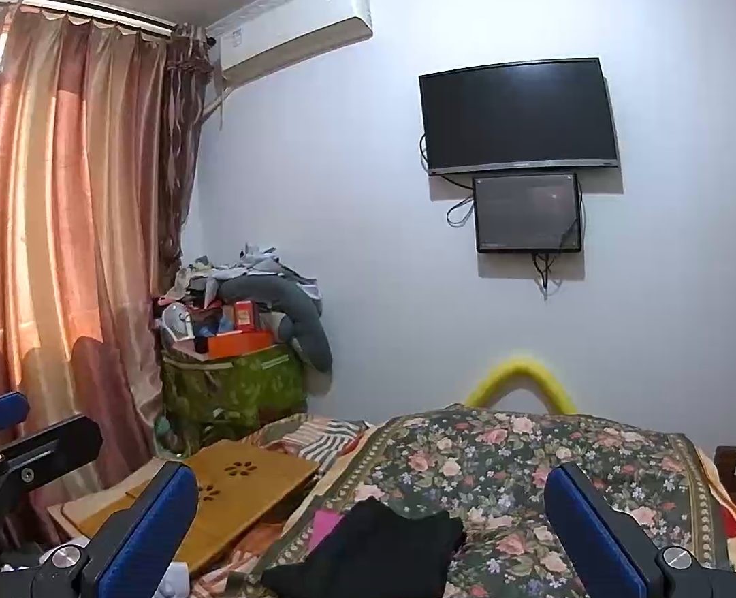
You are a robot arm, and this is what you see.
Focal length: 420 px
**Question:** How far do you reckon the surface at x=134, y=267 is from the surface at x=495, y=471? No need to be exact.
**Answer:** 1.8 m

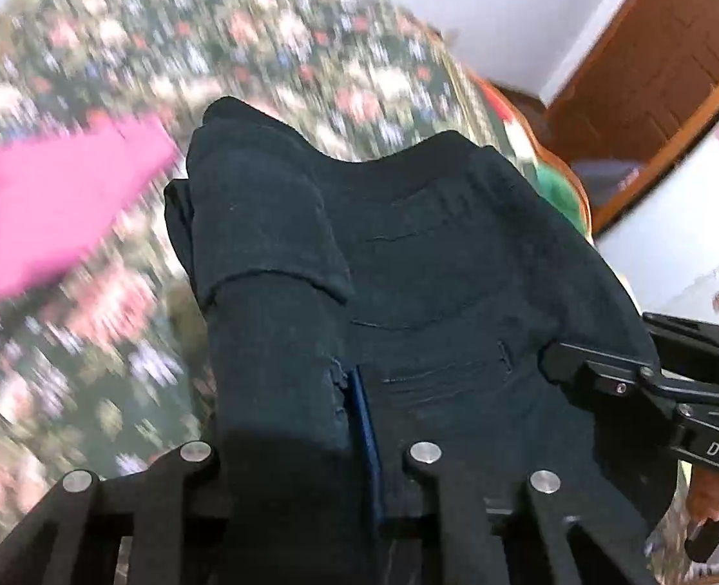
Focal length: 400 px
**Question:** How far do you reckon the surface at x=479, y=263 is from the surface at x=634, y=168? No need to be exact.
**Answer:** 1.8 m

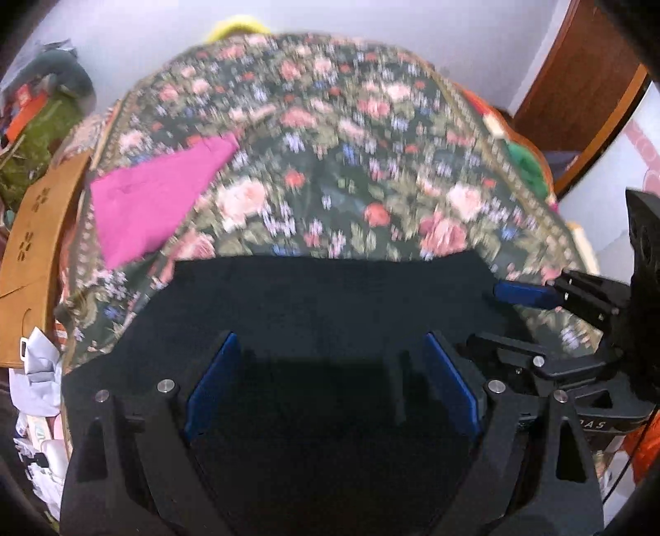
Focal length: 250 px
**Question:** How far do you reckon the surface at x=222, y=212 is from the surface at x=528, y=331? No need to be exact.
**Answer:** 0.3 m

